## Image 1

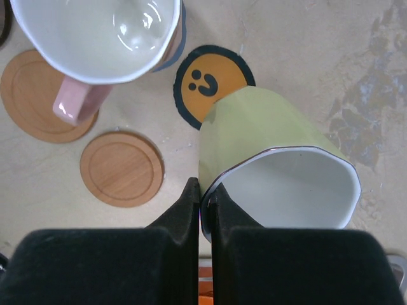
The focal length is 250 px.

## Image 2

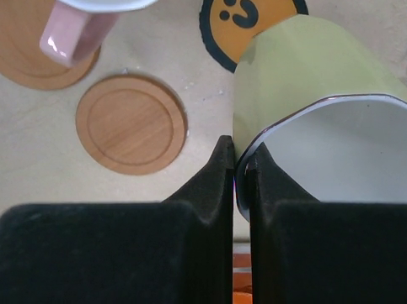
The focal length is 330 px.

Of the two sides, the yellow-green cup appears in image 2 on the right.
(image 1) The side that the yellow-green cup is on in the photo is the right.
